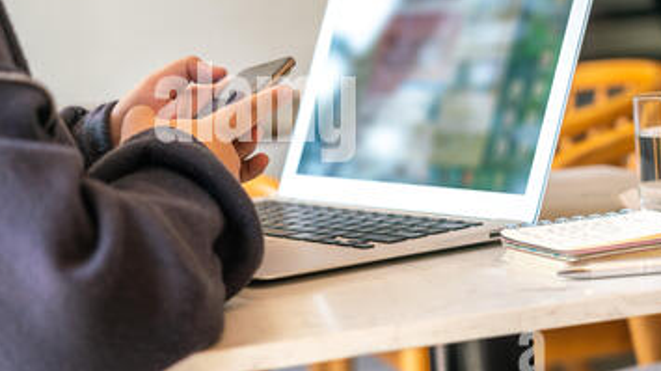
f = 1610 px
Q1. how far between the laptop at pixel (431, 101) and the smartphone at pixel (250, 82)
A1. 0.157 m.

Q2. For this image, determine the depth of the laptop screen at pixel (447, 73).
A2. 1.255 m.

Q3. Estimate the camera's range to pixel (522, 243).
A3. 1.051 m.

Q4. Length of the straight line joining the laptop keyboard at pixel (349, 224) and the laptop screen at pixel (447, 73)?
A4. 0.157 m.

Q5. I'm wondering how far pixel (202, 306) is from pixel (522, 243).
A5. 0.250 m.

